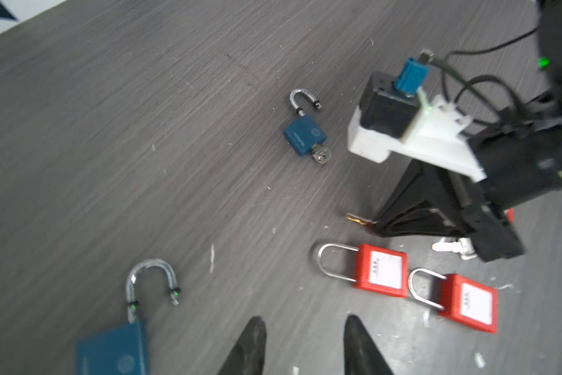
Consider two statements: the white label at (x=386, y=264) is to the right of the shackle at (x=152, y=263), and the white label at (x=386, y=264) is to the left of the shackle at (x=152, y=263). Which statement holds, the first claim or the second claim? the first claim
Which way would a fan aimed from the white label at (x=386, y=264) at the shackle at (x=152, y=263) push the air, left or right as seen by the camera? left
